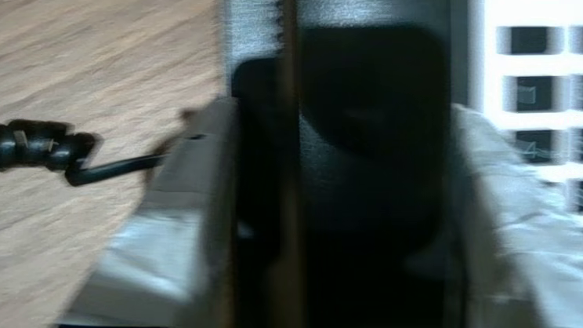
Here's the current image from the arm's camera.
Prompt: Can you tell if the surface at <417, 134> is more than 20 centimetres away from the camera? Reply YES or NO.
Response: NO

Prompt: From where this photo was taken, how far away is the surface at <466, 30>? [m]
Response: About 0.11 metres from the camera.

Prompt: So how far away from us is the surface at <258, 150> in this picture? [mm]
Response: Around 102 millimetres.

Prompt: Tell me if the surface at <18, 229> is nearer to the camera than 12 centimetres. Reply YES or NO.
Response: NO

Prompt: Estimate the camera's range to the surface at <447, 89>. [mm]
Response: The surface at <447, 89> sits about 97 millimetres away.

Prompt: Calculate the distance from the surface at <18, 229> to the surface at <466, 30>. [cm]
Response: Estimated: 15 centimetres.

